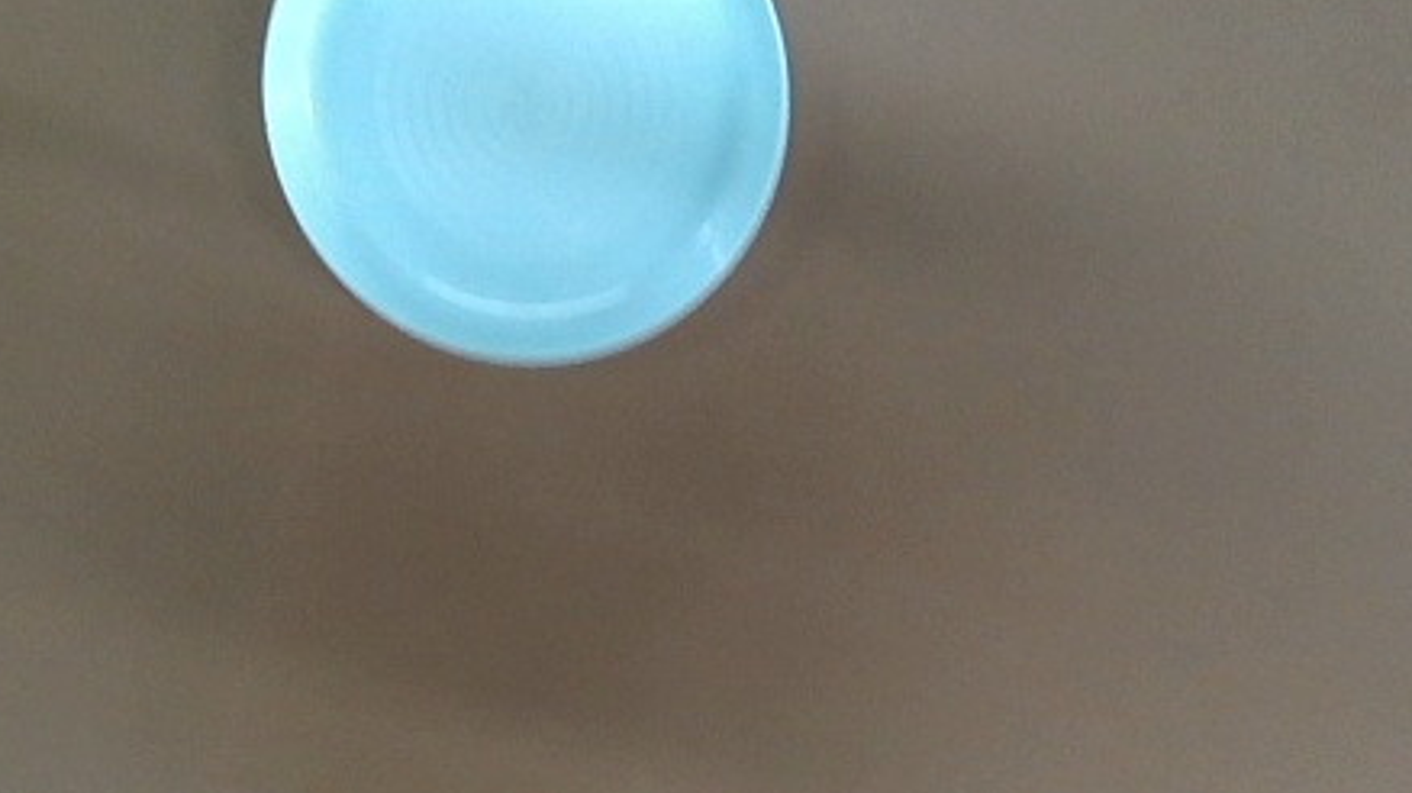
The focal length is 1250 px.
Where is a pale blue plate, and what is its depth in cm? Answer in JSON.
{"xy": [527, 69], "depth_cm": 44.7}
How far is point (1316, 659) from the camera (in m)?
0.522
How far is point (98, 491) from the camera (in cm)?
53.0
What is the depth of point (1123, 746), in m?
0.545
